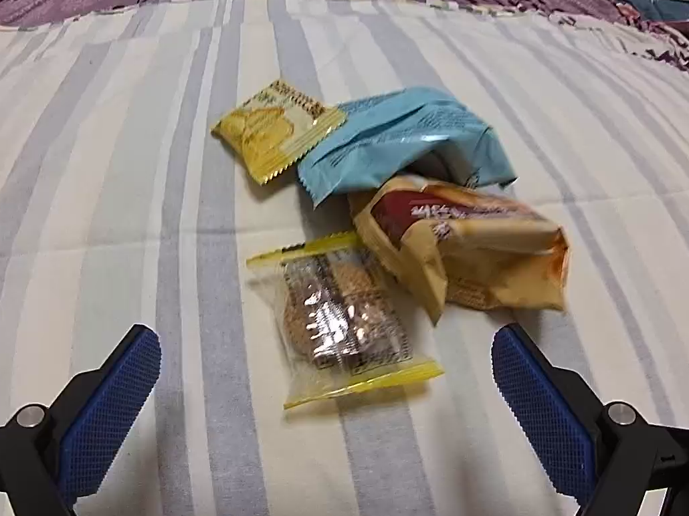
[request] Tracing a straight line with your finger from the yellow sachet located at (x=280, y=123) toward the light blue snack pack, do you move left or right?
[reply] right
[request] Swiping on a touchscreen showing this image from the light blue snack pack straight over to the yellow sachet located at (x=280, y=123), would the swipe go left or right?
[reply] left
